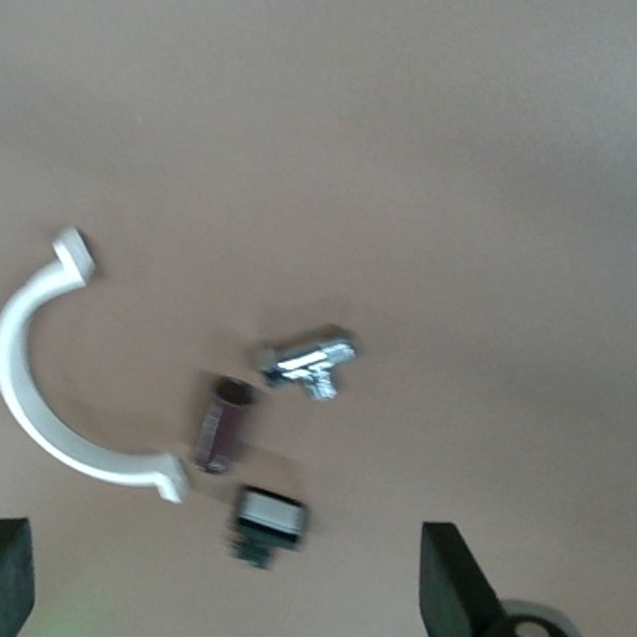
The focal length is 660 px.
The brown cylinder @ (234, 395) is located 11 inches from the end effector's fingertips.
